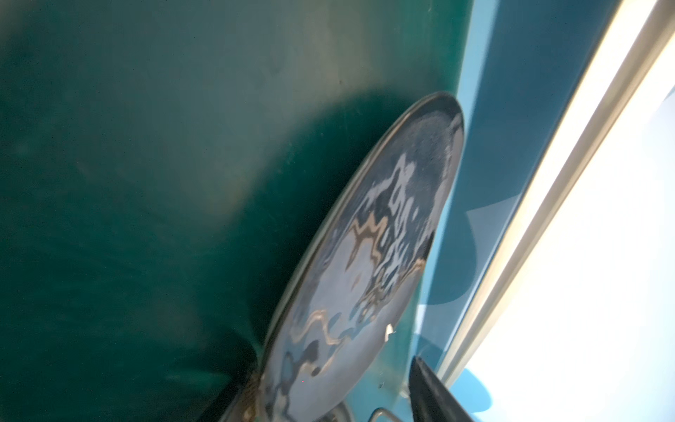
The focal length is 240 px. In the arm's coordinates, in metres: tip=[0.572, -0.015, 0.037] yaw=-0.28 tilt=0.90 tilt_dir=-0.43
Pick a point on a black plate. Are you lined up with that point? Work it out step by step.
Black plate: pixel (368, 256)
Where the gripper would land if lowered vertically: (317, 361)
Gap right in the image ≈ 0.032 m
Gap up in the image ≈ 0.032 m
Image right, in the arm's axes = (cos(yaw), sin(yaw)) = (cos(-0.28), sin(-0.28)) = (0.961, -0.276)
Image up, in the arm's axes = (-sin(yaw), cos(yaw)) = (0.276, 0.961)
Move = gap right × image right + gap up × image up = 0.032 × (0.961, -0.276) + 0.032 × (0.276, 0.961) = (0.040, 0.022) m
New position = tip + move = (0.572, -0.015) + (0.040, 0.022) = (0.612, 0.007) m
Length of the move = √(0.040² + 0.022²) = 0.046 m
Lined up (within 0.02 m)? 0.046 ≥ 0.02, so no
